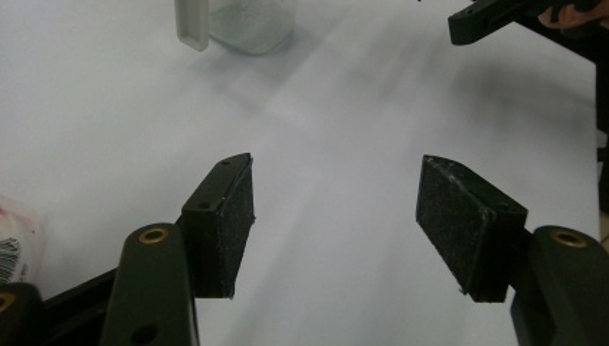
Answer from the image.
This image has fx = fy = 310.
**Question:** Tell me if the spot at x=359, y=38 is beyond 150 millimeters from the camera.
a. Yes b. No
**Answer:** a. Yes

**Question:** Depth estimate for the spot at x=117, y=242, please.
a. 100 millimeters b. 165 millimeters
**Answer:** b. 165 millimeters

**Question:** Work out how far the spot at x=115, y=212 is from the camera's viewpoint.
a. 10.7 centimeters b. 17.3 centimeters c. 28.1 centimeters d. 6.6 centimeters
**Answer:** b. 17.3 centimeters

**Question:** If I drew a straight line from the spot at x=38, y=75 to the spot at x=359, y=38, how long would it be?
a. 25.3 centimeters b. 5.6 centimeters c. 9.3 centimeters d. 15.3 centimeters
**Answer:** a. 25.3 centimeters

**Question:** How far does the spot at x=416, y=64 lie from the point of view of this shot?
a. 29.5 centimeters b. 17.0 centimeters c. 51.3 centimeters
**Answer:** a. 29.5 centimeters

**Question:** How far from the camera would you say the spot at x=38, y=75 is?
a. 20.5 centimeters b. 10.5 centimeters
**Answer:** a. 20.5 centimeters

